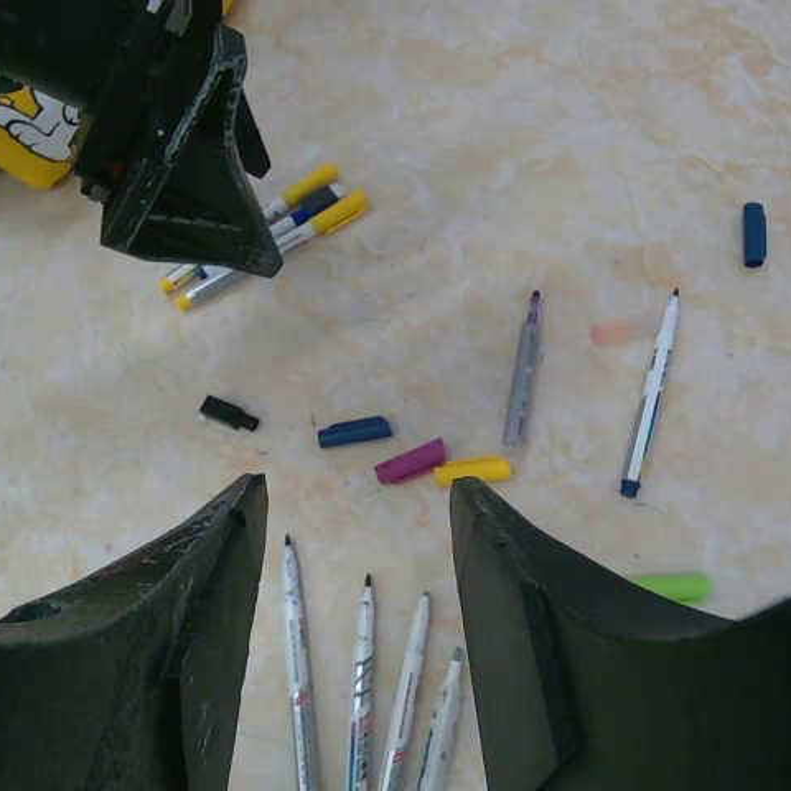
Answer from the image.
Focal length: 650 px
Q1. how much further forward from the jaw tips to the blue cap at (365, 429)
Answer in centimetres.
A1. 14.4 centimetres

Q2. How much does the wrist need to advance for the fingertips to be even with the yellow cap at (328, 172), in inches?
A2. 12.4 inches

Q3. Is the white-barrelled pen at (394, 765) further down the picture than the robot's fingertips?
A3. yes

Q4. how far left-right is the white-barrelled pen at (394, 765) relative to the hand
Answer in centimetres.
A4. right 1.2 centimetres

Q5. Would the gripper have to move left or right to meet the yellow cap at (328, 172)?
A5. left

